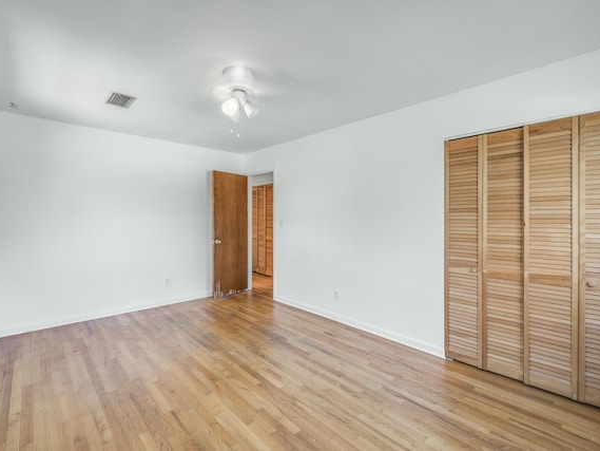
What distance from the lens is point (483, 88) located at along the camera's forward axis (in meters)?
2.52

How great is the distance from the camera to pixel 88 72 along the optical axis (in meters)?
2.21

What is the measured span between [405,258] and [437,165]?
0.99m

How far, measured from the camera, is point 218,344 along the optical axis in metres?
2.93

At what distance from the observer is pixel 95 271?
3.65 m

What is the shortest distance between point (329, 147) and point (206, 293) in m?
3.12

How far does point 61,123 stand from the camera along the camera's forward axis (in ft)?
11.1

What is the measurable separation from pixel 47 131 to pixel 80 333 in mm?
2440

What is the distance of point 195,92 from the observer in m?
2.59

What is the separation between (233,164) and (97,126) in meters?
2.14

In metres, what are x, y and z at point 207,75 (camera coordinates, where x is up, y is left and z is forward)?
(1.24, 0.77, 2.29)

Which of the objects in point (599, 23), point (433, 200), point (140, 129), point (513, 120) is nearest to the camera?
point (599, 23)

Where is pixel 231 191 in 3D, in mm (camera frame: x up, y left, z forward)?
(584, 1199, 4817)

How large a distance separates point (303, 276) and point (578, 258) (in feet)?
9.54

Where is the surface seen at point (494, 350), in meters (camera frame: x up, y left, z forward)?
(-1.07, -1.66, 2.48)

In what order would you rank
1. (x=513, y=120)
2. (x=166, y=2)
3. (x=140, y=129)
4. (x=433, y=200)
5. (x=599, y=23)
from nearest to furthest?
(x=166, y=2) → (x=599, y=23) → (x=513, y=120) → (x=433, y=200) → (x=140, y=129)

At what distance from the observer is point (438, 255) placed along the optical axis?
2796 mm

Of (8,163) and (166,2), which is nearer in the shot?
(166,2)

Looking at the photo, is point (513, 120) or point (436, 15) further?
point (513, 120)

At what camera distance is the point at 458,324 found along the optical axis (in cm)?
267

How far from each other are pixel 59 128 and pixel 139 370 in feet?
10.1

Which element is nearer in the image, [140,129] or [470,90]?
[470,90]

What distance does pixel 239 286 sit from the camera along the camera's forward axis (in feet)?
16.3
